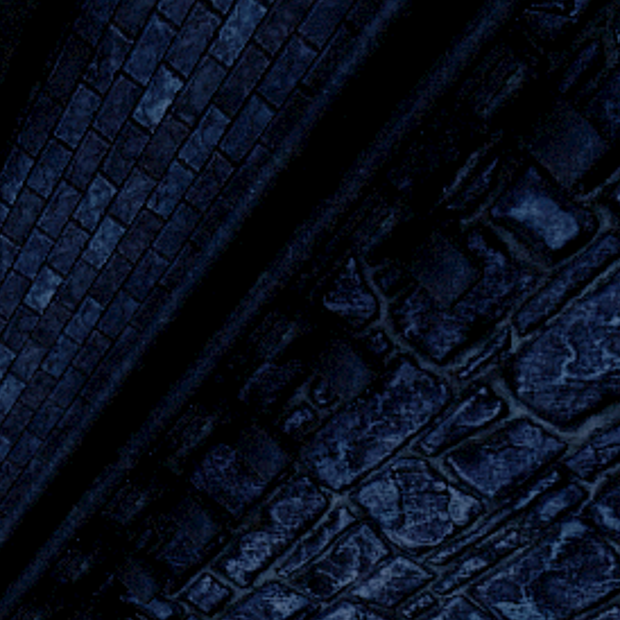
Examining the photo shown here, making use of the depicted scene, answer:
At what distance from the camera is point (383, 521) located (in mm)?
5555

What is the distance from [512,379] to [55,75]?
10.6 ft

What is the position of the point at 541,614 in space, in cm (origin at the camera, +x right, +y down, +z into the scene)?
(190, 249, 559)

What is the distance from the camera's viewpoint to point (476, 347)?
4657mm

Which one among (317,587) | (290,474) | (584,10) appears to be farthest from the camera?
(317,587)

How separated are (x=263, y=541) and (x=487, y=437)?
218cm

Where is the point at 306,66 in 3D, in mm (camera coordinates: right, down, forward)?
(5, -1180, 3651)

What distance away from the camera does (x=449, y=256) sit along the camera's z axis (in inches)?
168

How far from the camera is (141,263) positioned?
442 centimetres

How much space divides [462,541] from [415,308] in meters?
2.05

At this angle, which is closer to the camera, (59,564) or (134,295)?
(134,295)

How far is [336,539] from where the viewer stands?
227 inches

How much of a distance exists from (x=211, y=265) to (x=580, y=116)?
2176 mm

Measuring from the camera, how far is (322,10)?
351 cm

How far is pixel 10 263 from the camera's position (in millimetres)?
4664

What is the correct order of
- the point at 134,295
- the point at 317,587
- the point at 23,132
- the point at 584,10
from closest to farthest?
the point at 584,10
the point at 23,132
the point at 134,295
the point at 317,587

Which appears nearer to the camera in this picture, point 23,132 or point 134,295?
point 23,132

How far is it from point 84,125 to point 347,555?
3.77 meters

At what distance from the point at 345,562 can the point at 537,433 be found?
6.73 ft

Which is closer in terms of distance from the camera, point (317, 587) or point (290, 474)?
point (290, 474)

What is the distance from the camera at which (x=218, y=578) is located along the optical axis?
249 inches

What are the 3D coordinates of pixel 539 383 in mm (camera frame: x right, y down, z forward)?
(1543, 499, 4657)

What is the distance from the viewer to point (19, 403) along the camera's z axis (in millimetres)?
5207
